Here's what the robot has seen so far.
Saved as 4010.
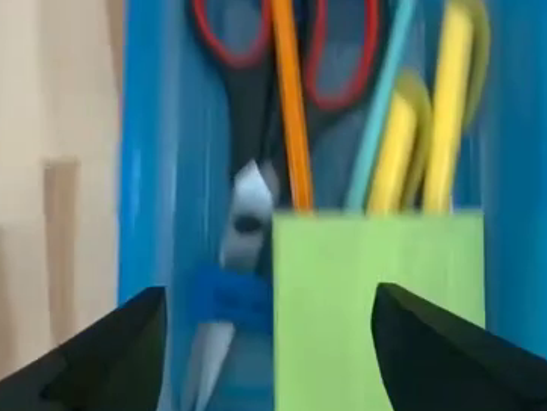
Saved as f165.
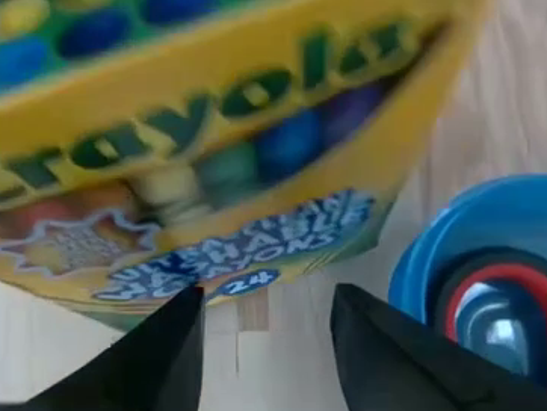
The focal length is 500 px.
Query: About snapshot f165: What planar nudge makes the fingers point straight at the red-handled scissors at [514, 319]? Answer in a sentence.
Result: Translate 2.5 in to the right and 0.4 in down.
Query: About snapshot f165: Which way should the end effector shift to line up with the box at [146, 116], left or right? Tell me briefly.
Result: Going by the photo, left.
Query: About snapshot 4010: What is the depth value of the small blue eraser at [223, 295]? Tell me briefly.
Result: Depth: 7.3 in.
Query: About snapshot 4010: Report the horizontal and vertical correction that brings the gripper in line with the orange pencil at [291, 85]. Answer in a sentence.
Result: Shift it 0.6 in to the right and 1.6 in up.
